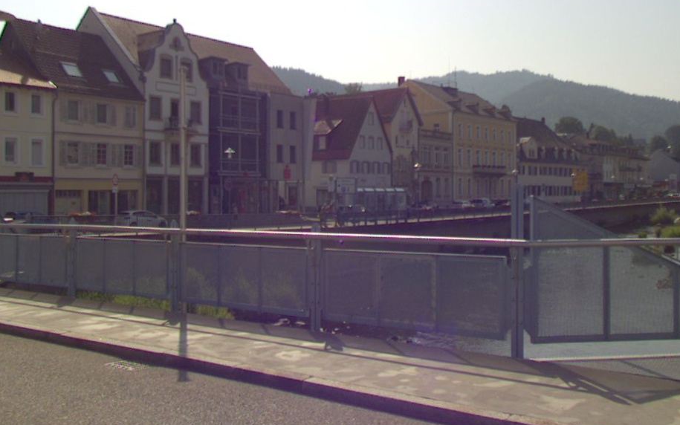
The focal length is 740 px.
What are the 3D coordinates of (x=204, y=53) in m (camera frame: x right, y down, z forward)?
(-12.59, -14.34, 67.72)

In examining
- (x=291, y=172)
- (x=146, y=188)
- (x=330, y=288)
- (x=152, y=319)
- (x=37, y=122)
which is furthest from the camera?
(x=291, y=172)

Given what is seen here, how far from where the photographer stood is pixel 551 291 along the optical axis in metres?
6.44

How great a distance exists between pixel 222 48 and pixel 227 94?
8401 mm

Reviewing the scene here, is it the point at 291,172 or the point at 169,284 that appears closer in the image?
the point at 169,284

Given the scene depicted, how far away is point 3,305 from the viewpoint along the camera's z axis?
9848 mm

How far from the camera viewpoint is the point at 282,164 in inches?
2759

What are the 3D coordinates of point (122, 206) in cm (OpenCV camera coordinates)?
(-1651, -42, 5589)

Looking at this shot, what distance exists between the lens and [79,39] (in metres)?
56.4

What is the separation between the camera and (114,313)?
2809cm

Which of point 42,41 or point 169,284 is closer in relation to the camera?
point 169,284

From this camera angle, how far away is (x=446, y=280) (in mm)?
6908

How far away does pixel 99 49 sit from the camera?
57.3 metres

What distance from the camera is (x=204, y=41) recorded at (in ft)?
230

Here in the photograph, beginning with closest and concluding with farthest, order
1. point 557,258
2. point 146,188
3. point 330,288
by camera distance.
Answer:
point 557,258, point 330,288, point 146,188

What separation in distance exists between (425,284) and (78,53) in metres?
53.5

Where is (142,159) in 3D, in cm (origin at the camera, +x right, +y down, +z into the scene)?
(-1507, -391, 5579)

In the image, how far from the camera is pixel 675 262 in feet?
21.6

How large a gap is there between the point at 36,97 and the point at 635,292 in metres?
48.4

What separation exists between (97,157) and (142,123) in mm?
4645

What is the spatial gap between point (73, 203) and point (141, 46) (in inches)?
593

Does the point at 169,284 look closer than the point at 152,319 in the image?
Yes

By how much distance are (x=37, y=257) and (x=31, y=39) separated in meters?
46.5
